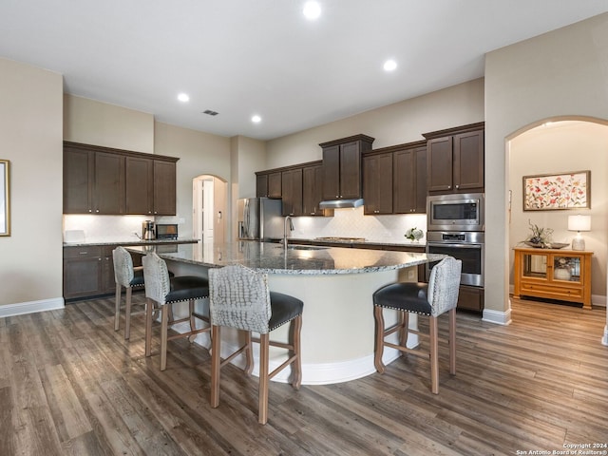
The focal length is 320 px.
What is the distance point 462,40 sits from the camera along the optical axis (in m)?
3.56

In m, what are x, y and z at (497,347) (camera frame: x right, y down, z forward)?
(1.84, 1.14, 3.05)

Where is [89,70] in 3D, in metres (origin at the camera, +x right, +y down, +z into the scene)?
(-2.85, -2.09, 4.25)

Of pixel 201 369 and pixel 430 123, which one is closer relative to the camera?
pixel 201 369

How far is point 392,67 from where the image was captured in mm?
4148

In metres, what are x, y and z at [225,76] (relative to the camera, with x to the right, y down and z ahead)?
(-1.08, -2.09, 4.41)

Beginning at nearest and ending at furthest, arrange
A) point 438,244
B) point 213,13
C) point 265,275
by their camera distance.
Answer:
point 265,275
point 213,13
point 438,244

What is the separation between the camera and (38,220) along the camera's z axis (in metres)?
4.29

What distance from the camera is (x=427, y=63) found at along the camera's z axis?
4047 millimetres

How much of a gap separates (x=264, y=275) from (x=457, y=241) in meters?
3.19

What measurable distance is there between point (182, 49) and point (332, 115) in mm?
3015

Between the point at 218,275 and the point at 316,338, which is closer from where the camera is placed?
the point at 218,275

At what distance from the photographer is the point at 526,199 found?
5.36 m

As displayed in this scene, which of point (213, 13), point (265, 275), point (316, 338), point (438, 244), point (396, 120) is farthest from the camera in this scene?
point (396, 120)

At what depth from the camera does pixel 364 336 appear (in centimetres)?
250

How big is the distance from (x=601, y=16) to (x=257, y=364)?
4572mm

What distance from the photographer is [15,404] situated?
6.84ft

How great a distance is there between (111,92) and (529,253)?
22.7 feet

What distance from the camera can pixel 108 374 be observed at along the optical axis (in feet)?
8.15

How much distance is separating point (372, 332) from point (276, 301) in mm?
864

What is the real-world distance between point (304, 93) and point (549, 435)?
4.78 m

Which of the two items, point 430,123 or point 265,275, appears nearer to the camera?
point 265,275

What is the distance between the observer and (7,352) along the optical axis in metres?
2.87
